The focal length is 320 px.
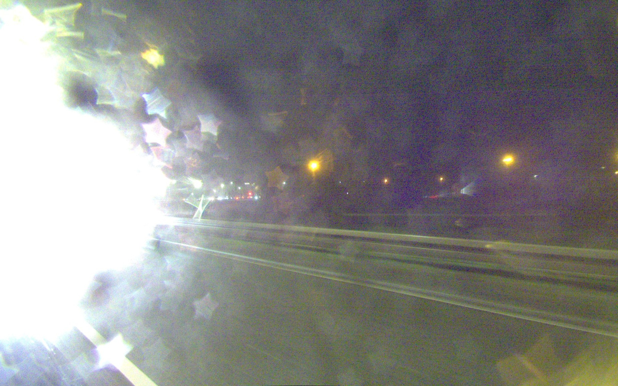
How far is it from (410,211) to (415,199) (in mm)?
375

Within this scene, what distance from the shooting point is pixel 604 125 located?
6883mm

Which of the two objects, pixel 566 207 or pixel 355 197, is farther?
pixel 355 197

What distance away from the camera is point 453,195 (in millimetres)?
8630

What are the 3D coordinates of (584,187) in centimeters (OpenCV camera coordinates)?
(611, -10, 700)

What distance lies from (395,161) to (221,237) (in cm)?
649

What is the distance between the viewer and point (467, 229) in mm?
8726

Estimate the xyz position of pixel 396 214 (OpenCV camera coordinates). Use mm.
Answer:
(2525, 594, 8778)

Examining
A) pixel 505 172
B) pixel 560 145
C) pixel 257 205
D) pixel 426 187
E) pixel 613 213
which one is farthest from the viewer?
pixel 257 205

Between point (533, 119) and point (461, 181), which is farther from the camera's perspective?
point (461, 181)

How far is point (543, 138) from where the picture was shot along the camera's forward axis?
7474 millimetres

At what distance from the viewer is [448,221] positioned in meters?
8.72

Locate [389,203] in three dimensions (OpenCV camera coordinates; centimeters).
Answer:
(254, 34, 951)

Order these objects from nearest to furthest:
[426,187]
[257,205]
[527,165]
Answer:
[527,165] → [426,187] → [257,205]

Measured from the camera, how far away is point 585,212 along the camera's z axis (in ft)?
23.1

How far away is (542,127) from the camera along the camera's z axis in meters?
7.41

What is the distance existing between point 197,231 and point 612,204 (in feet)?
36.3

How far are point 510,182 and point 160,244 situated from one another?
1065 centimetres

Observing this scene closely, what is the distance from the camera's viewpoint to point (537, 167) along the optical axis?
787cm

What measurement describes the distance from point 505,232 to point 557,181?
178 cm

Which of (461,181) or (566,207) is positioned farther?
(461,181)

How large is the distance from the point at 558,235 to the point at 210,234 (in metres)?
10.1

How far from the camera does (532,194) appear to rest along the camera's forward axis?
7753mm
